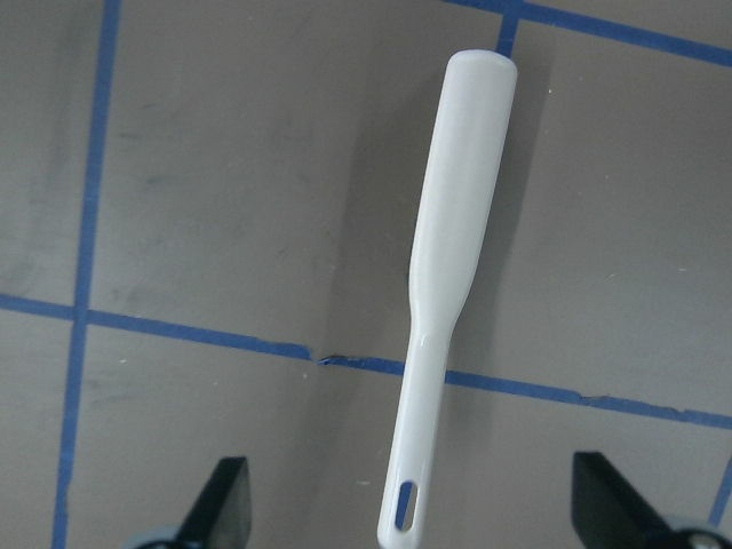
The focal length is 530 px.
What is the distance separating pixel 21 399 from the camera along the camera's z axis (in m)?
0.36

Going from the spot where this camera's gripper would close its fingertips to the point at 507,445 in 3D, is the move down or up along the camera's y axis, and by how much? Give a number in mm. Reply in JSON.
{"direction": "down", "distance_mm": 61}

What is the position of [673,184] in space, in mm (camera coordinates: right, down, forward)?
(195, -59, 339)

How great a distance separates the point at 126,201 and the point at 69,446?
0.18 meters

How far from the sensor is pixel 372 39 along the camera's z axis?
31.6 cm

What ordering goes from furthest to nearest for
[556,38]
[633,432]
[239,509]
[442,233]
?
1. [633,432]
2. [556,38]
3. [442,233]
4. [239,509]

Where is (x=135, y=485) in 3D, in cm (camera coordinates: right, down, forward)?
(-16.3, 14.7, 37.3)

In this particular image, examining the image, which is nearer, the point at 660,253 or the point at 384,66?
the point at 384,66

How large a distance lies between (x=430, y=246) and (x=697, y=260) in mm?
193

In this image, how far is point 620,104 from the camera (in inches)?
12.90

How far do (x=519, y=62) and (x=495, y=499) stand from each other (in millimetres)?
297

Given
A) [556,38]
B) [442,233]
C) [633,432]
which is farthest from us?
[633,432]

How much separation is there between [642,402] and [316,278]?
0.796ft

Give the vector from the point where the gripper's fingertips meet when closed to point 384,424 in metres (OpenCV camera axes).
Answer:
(0.000, 0.045, 0.208)

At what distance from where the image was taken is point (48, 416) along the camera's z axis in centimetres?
36.0

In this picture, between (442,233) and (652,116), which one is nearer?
(442,233)

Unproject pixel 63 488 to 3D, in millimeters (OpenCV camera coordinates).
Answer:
(-214, 150, 372)

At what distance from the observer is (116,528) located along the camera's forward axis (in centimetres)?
37.9

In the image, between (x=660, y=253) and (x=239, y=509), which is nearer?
(x=239, y=509)

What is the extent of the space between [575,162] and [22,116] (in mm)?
341

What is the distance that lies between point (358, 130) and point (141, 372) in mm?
214

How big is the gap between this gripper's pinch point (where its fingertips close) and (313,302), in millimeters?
198

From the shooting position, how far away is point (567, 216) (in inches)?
13.44

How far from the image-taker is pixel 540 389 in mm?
366

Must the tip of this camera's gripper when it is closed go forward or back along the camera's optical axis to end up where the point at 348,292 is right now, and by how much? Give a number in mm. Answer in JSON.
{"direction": "forward", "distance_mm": 187}

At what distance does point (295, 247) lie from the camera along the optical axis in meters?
0.34

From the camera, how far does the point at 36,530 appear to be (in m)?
0.38
